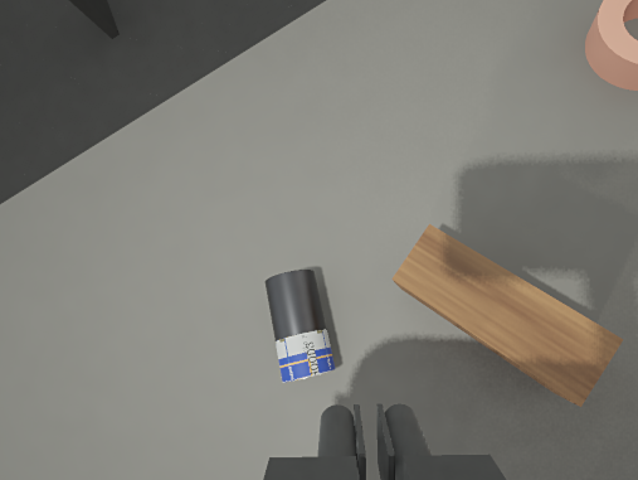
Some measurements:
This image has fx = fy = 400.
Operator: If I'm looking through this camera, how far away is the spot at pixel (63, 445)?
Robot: 9.5in, roughly.
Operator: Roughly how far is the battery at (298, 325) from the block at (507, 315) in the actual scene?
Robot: Looks like 3.6in.
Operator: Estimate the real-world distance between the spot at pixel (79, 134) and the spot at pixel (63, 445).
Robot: Close to 66.3in.
